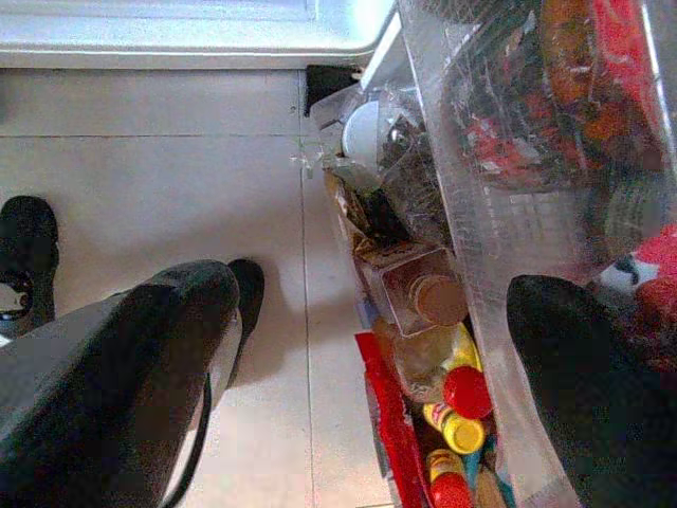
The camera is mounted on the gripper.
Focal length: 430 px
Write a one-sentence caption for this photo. A view down past clear bins packed with jars, bottles and packets, with someone's dark shoes on the floor beside them.
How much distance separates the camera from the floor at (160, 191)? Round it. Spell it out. Fifty-nine centimetres.
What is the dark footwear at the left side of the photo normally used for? covering and protecting feet
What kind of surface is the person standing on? a pale tiled floor
